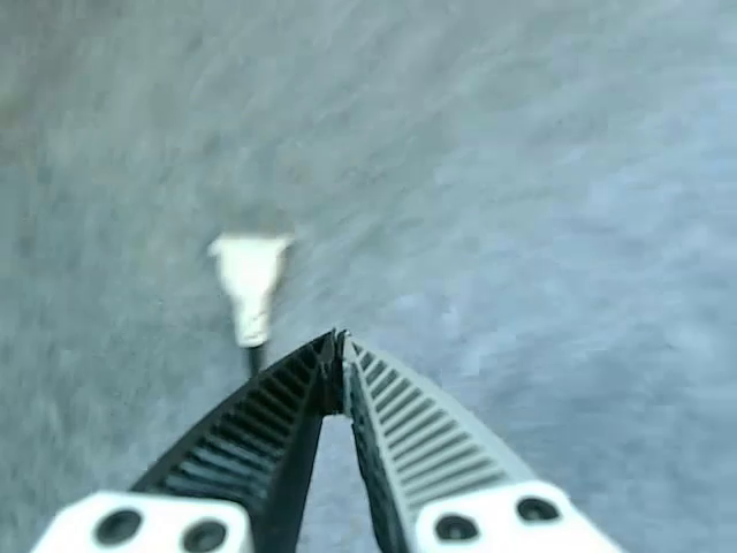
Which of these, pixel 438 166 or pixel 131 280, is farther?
pixel 131 280

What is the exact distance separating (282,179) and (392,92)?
0.153 ft

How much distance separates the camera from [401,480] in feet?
0.273

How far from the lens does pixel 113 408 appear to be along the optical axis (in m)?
0.203

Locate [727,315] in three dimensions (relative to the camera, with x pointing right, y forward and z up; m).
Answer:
(0.111, 0.161, -0.012)

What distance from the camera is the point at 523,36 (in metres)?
0.160

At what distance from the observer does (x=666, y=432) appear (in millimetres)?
169

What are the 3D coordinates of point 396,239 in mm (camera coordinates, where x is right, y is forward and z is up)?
(10, 175, 13)

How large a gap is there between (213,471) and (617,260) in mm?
136

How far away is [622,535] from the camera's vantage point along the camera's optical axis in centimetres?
17.6

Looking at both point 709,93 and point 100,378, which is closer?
point 709,93

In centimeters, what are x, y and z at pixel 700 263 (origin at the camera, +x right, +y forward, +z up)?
(10.2, 16.0, 0.4)

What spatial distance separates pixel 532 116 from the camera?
16.3cm

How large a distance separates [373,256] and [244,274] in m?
0.046

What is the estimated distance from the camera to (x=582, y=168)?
6.40 inches

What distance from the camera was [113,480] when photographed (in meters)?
0.207

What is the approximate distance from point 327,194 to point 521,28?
79 millimetres

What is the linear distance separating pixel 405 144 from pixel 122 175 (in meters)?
0.103

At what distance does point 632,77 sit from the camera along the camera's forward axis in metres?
0.157

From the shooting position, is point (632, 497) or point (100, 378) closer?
point (632, 497)

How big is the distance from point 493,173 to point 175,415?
0.146 m
